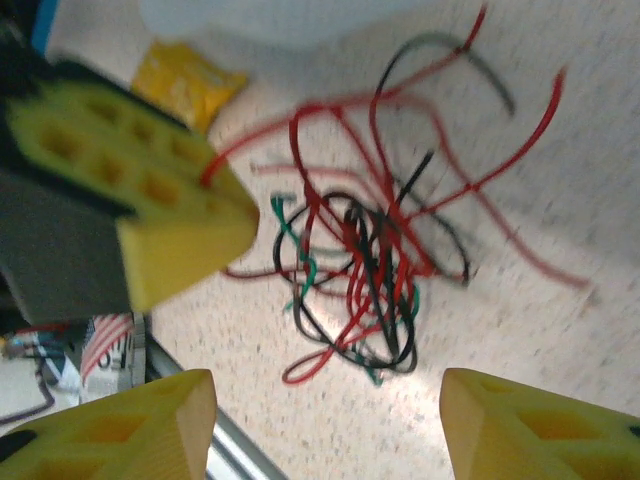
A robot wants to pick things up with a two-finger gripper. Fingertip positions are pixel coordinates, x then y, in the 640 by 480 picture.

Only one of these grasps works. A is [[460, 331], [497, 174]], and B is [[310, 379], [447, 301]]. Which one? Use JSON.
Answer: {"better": "B", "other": "misses"}

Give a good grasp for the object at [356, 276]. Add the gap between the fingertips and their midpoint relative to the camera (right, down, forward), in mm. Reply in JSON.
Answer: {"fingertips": [[327, 274], [430, 203]], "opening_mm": 67, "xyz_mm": [28, -1, 202]}

